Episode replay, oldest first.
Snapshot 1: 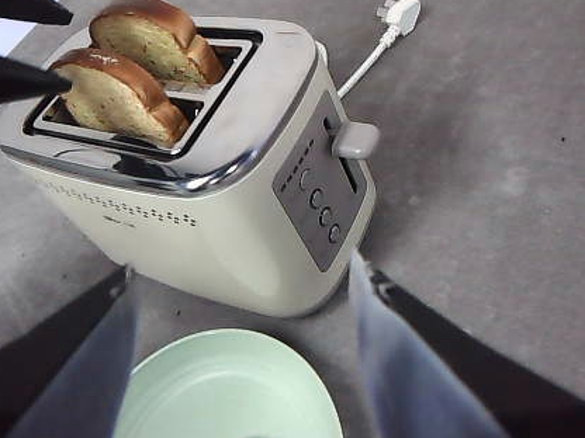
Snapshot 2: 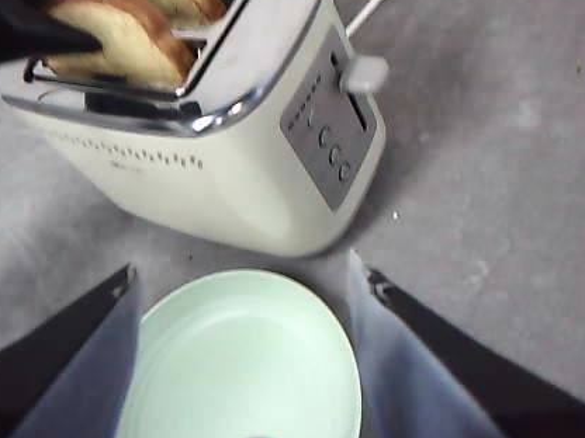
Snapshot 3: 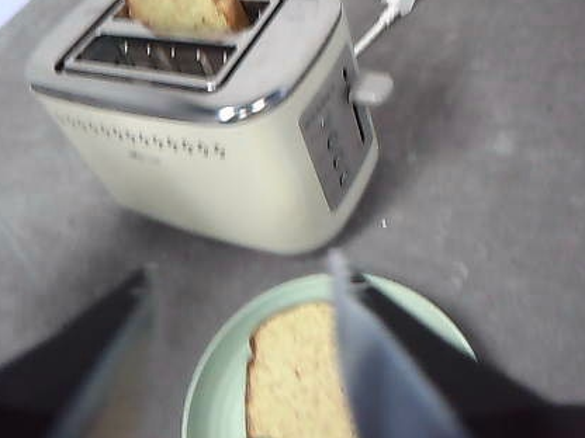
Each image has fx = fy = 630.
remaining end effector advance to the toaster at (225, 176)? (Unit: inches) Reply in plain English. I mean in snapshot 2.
Around 10.2 inches to go.
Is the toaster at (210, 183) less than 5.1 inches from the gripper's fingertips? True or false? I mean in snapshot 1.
False.
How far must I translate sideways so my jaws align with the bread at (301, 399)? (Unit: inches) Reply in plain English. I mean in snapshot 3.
About 1.4 inches to the right, I think.
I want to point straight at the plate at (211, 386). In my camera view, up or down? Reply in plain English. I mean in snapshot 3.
Go down.
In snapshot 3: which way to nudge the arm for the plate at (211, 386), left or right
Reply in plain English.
Left for the plate at (211, 386).
